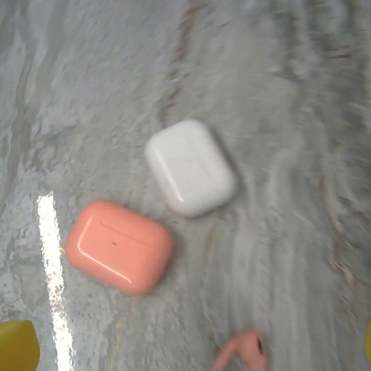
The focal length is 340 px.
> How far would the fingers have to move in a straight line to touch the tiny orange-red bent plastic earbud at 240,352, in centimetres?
Around 10.5 centimetres.
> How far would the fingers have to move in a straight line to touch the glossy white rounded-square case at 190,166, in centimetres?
Around 12.2 centimetres.
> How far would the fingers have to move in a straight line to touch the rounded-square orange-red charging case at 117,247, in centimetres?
Around 10.7 centimetres.
